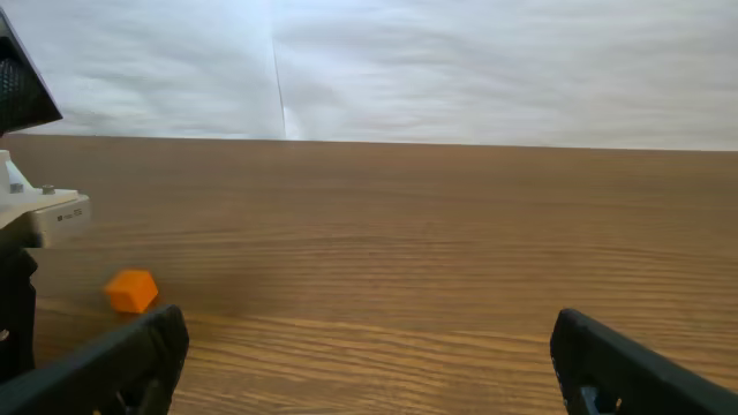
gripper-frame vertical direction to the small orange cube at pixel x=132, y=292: down
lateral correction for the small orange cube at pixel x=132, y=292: left
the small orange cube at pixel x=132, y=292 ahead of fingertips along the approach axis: 174mm
